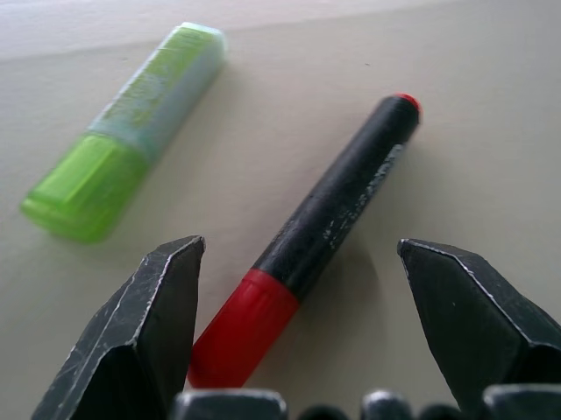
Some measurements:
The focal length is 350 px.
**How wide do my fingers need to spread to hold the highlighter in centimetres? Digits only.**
2.6

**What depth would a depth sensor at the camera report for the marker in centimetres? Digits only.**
10.6

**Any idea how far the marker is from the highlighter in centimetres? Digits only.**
7.5

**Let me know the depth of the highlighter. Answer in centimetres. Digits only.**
12.1

